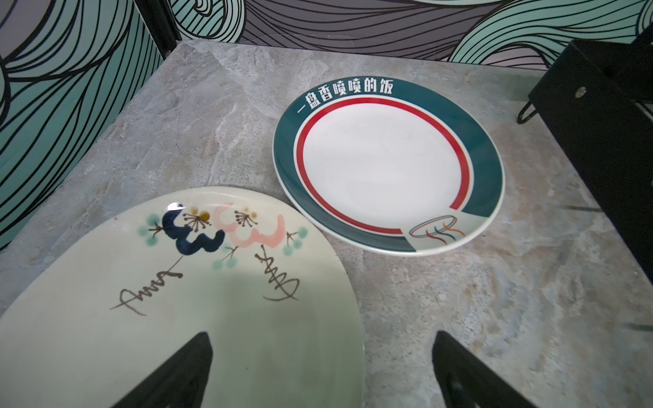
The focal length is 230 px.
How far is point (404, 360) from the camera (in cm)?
14.0
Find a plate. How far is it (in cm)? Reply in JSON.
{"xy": [388, 166], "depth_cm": 21.2}
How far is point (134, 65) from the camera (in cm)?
29.5
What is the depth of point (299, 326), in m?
0.147
